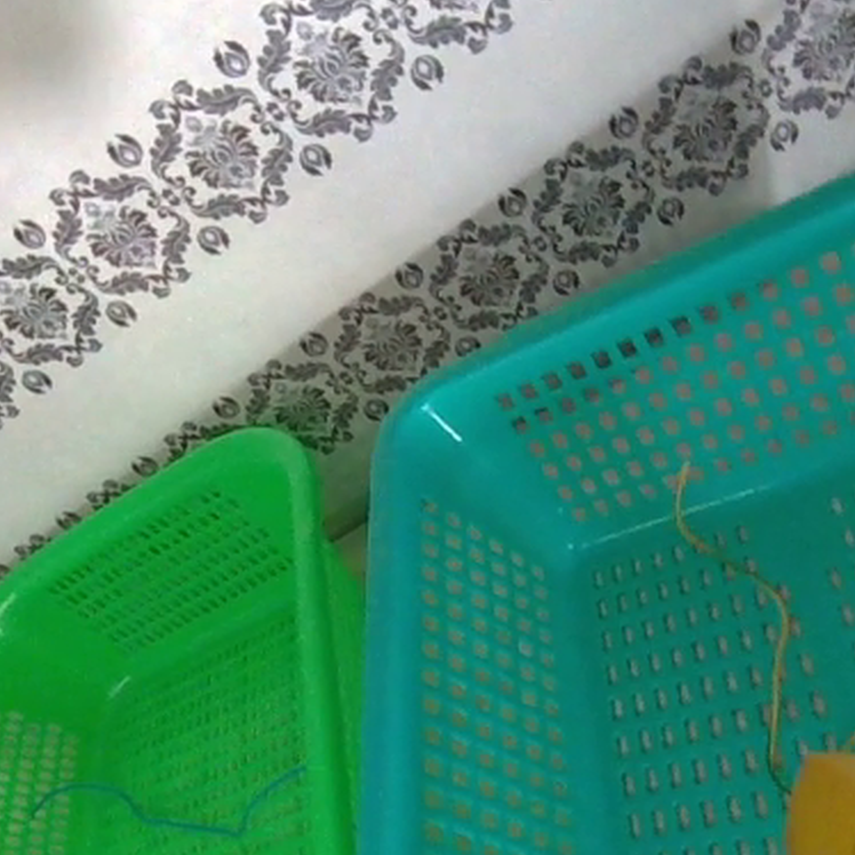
Q: The teal basket at x=853, y=362 sits toward which compass direction, west or east, if this photo was taken with the camera level and looking south?
A: west
Q: To slide the teal basket at x=853, y=362 to the nearest side edge of the photo, which way should it move, right or left?
A: right
